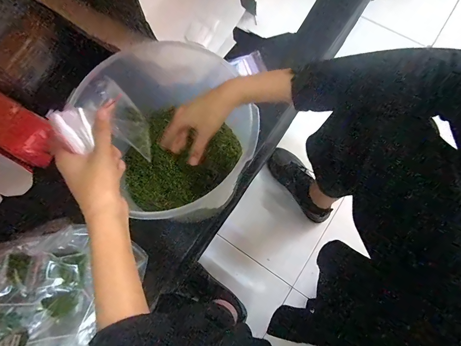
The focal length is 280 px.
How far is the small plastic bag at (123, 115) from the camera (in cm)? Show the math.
Edges: (87, 85), (150, 143)
Actual size ≈ 10.5 cm
Apparent size = √((150 − 87)² + (143 − 85)²) = 86 px
Depth = focal length × actual size ÷ apparent size = 280 × 10.5 ÷ 86 = 34.2 cm
